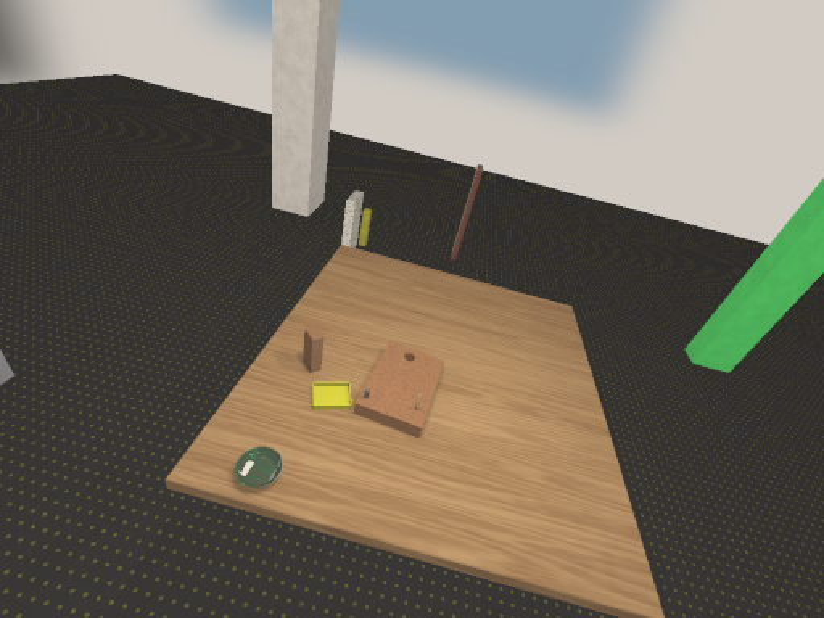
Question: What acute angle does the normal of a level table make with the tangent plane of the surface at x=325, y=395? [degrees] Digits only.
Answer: 89

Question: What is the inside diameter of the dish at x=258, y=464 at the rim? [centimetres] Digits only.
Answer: 7.4

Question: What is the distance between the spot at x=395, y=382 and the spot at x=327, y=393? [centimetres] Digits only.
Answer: 14.7

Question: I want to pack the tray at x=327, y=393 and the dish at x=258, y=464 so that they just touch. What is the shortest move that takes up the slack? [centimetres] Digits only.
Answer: 12.1

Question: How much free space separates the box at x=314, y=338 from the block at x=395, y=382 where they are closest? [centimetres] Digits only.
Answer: 11.4

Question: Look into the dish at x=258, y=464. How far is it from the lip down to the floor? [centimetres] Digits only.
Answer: 1.2

